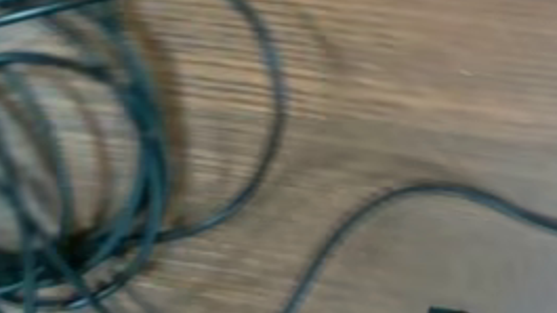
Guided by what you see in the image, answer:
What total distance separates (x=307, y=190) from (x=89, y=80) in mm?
84

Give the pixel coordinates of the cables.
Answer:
(34, 167)

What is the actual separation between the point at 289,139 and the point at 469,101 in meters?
0.06

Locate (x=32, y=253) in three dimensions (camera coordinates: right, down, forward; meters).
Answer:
(-0.087, 0.034, 0.236)

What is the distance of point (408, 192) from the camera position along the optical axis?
0.24 m

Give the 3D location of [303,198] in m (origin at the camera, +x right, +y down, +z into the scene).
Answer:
(0.008, 0.014, 0.236)

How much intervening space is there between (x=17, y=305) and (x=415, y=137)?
15.0 centimetres

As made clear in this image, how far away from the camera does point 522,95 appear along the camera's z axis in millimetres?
233

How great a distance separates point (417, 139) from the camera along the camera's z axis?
23.4 centimetres

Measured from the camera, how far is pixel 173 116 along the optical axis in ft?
0.76

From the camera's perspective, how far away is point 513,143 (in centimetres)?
23.5

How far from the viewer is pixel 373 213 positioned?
0.777 feet

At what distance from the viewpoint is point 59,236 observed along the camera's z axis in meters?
0.24

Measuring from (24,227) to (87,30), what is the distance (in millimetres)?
73

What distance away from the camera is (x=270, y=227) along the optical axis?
0.777 feet
